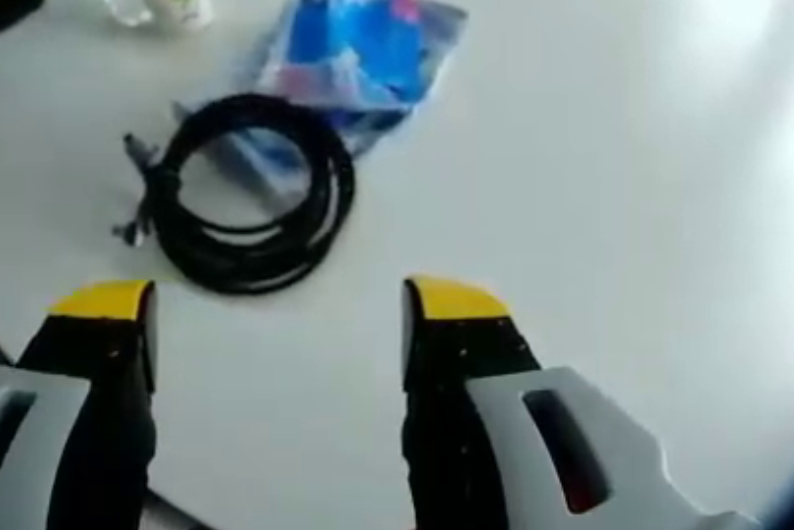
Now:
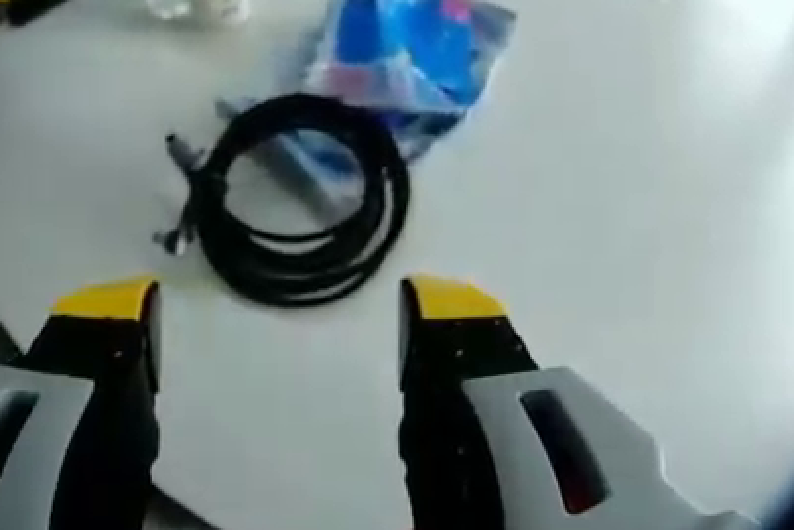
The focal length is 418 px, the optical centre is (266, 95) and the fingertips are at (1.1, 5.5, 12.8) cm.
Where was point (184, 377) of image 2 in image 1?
[172, 375]
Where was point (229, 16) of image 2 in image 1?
[189, 22]
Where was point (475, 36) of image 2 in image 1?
[425, 35]
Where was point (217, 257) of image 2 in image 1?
[172, 248]
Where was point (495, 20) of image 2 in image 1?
[445, 19]
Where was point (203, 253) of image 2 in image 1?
[160, 244]
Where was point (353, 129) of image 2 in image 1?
[299, 126]
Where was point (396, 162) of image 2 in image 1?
[342, 158]
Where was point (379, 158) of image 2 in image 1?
[324, 154]
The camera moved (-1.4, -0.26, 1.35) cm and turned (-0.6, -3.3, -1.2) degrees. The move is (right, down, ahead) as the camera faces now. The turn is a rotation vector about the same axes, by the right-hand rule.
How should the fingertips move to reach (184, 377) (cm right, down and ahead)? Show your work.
Same point in image 1: (172, 375)
Lens distortion: too large to triangulate
Depth by eye: about 15.2 cm
Right of the camera: about -3.7 cm
Down from the camera: about 12.5 cm
Offset = (right, down, depth) - fingertips = (-3.7, 12.5, 15.2) - (1.1, 5.5, 12.8) = (-4.8, 7.0, 2.4) cm
Between the fingers? no
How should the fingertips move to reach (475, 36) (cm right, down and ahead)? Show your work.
Same point in image 1: (425, 35)
Lens distortion: too large to triangulate
Depth by eye: about 27.6 cm
Right of the camera: about 15.2 cm
Down from the camera: about -4.3 cm
Offset = (right, down, depth) - fingertips = (15.2, -4.3, 27.6) - (1.1, 5.5, 12.8) = (14.1, -9.8, 14.8) cm
Between the fingers? no
